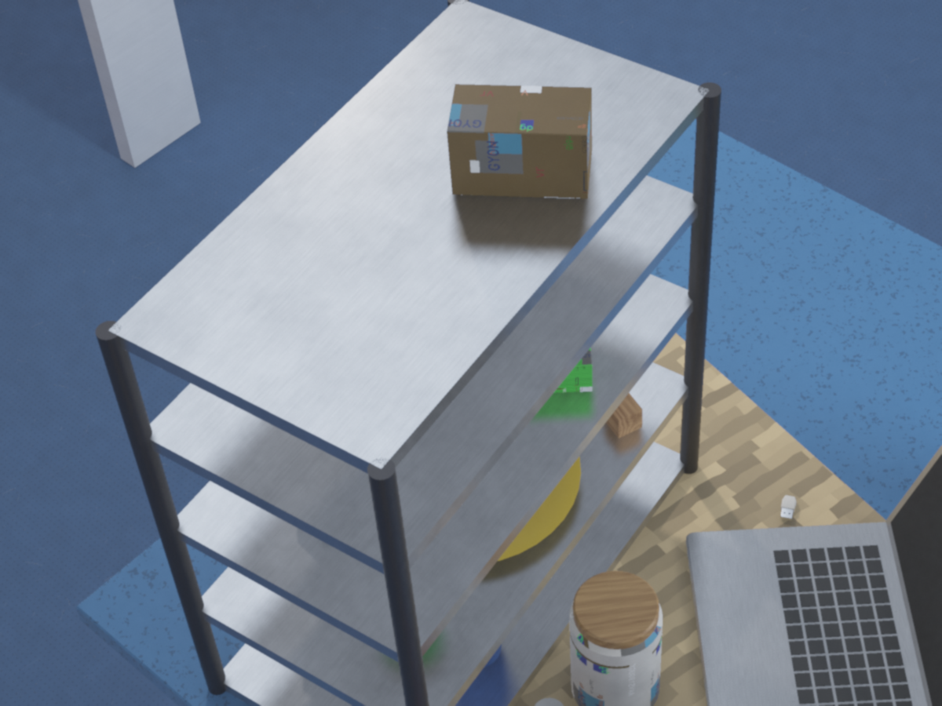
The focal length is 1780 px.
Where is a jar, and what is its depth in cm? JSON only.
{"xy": [615, 641], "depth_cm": 167.3}
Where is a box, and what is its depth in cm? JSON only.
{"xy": [520, 140], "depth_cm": 146.2}
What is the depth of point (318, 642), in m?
1.69
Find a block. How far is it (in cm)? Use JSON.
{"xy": [626, 417], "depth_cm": 182.0}
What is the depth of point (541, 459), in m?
1.66
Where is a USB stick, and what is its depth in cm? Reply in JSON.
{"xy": [788, 507], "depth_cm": 194.0}
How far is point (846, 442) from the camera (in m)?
2.01
